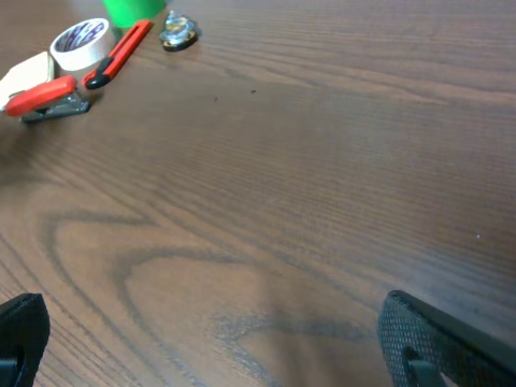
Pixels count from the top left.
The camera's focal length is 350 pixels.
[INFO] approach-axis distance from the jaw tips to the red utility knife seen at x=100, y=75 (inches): 15
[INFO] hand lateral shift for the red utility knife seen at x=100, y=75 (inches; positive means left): +5
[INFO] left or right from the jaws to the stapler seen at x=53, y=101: left
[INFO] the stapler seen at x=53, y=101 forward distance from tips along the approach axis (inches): 13
